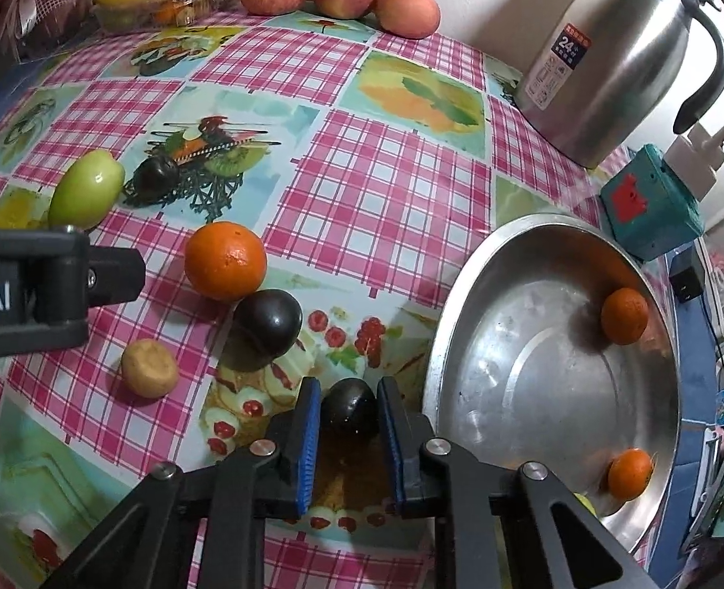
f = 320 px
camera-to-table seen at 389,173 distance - 0.187 m.
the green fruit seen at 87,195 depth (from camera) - 0.115 m.
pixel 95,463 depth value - 0.097 m.
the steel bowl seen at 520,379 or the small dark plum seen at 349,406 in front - The small dark plum.
